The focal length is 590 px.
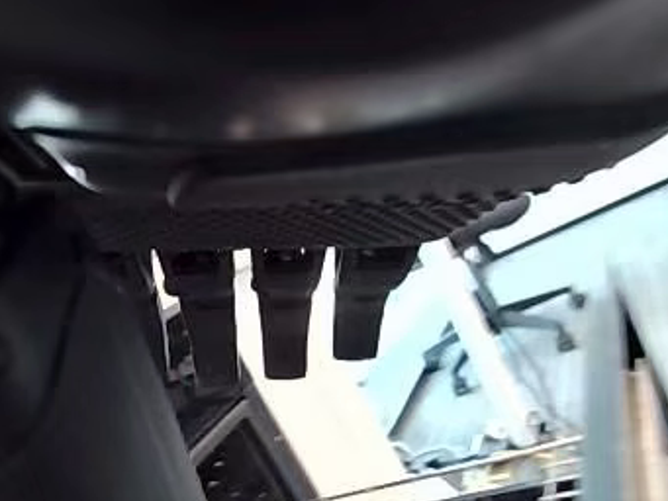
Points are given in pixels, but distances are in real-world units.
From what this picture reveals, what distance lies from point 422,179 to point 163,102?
0.029 m

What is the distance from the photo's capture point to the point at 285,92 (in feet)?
0.172

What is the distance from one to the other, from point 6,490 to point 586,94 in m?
0.064

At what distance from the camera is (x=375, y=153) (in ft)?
0.196

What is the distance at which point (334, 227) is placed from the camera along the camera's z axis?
8.7cm

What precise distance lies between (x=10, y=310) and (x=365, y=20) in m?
0.038

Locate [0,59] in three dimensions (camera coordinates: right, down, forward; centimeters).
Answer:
(-2.6, -1.5, 4.5)

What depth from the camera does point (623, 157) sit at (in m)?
0.069

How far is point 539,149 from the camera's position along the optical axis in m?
0.063

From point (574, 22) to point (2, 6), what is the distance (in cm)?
4.4

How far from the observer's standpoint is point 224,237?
0.259 ft

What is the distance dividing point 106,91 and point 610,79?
0.147 feet

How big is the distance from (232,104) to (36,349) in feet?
0.092

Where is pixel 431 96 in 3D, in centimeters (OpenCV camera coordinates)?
(0.8, -1.3, 5.5)

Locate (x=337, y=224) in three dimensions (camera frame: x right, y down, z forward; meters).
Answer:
(0.000, -0.003, 0.085)

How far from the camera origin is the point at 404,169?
0.208 ft

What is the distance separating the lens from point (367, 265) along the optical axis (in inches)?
5.58

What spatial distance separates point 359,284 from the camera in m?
0.148
